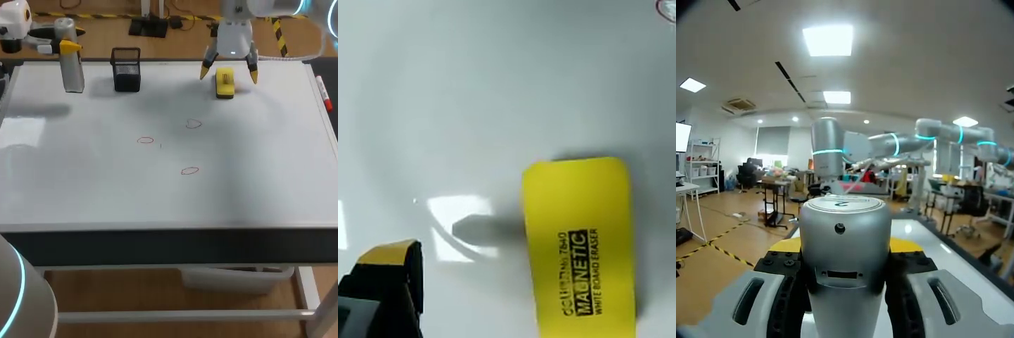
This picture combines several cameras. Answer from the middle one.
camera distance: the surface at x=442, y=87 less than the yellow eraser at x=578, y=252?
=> No.
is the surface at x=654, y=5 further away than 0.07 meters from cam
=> Yes.
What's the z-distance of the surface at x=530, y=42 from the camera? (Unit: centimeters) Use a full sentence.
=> From the viewpoint of this photo, the surface at x=530, y=42 is 14.4 centimeters away.
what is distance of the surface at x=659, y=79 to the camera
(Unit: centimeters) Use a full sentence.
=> The depth of the surface at x=659, y=79 is 12.6 centimeters.
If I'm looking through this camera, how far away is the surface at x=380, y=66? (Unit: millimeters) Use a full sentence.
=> The distance from the camera to the surface at x=380, y=66 is 171 millimeters.
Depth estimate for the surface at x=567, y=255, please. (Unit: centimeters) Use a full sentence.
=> From the lens, the surface at x=567, y=255 is about 11.0 centimeters away.
